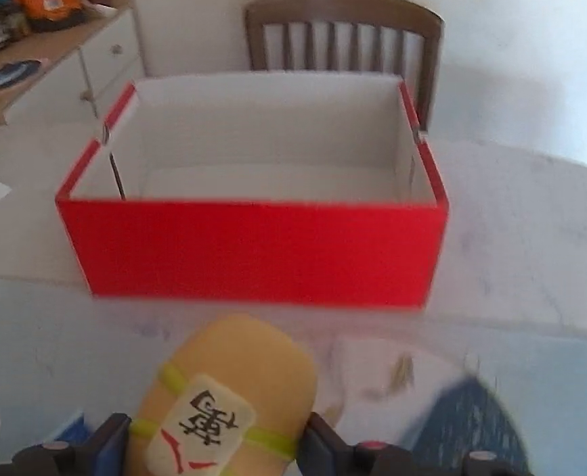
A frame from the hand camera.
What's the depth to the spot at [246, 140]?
approximately 532 mm

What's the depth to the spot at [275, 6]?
approximately 1067 mm

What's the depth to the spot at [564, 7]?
approximately 1002 mm

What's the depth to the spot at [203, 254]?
approximately 364 mm

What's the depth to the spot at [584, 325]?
approximately 387 mm

